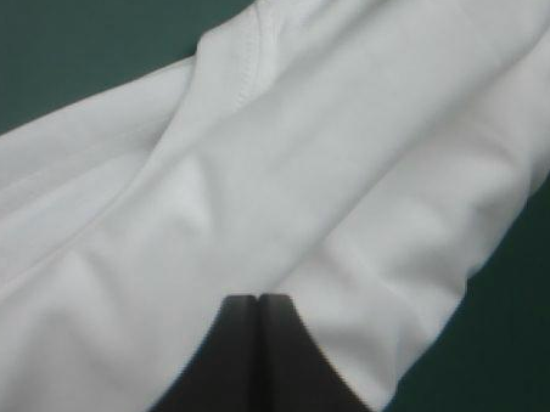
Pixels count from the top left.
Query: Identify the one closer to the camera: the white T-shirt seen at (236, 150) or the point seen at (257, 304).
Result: The point
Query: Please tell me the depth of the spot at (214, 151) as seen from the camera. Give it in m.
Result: 0.211 metres
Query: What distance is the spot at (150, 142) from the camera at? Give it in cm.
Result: 20.2 centimetres
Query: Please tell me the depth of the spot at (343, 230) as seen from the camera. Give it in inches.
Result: 9.0 inches
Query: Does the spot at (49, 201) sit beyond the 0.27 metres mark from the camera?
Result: No
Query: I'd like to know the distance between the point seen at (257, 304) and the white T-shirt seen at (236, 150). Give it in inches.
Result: 4.3 inches
